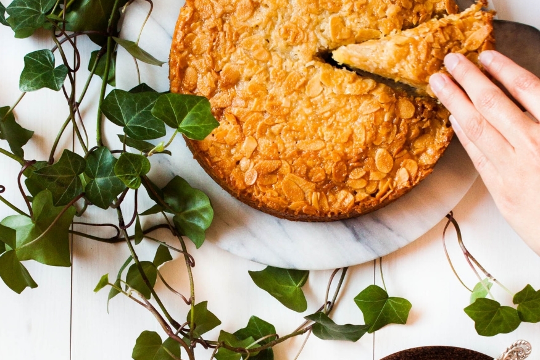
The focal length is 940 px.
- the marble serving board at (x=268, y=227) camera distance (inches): 29.0
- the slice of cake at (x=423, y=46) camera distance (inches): 26.4
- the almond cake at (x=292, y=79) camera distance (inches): 27.3
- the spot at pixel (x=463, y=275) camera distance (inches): 29.9
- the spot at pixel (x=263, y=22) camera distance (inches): 27.3
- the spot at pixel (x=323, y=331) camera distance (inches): 29.4
